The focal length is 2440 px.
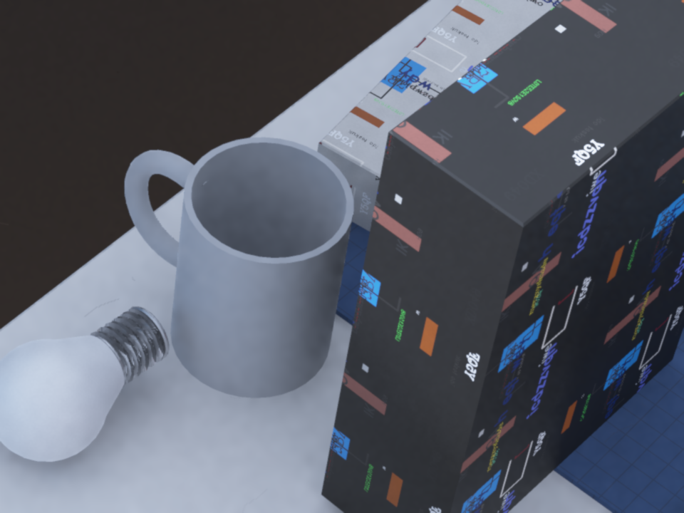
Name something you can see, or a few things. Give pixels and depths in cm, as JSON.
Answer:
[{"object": "bulb", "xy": [73, 384], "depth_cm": 96.7}]

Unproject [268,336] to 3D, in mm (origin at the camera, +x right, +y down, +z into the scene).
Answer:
(-30, 33, 1001)

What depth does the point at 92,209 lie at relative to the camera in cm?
161.1

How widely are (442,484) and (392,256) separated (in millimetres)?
106

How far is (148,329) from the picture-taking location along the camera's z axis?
1005mm

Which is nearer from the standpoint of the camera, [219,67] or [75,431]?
[75,431]

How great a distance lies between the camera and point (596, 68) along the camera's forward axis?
870mm

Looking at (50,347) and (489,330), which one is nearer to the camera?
(489,330)

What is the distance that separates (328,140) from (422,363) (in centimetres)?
20.6

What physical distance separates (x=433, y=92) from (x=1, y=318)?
0.57 m

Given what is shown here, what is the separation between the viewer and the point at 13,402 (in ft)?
3.17

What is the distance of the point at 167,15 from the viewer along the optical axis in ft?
5.07

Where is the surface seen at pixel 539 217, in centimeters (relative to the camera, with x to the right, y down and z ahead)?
(6.7, -1.3, 82.3)

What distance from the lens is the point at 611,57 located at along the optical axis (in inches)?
34.44

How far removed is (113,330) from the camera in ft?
3.28

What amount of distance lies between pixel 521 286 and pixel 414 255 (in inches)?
1.65

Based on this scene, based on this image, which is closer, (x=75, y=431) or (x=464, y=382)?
(x=464, y=382)

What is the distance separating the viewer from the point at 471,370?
88.0 cm
